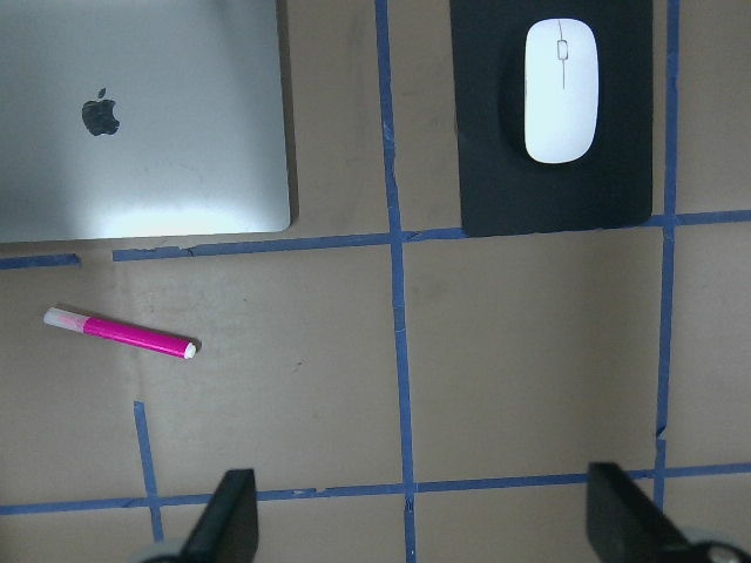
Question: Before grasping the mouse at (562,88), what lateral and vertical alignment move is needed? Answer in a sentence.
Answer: The planar move that aligns the end effector with the mouse at (562,88) is 13.3 cm right and 17.9 cm up.

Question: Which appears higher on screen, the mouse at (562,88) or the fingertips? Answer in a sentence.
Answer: The mouse at (562,88) is higher in the picture.

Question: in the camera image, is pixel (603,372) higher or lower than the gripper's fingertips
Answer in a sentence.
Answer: In the camera image, pixel (603,372) appears higher than the gripper's fingertips.

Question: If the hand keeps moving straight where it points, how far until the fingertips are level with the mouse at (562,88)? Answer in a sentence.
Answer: The approach depth from the fingertips to the mouse at (562,88) is about 29.3 cm.

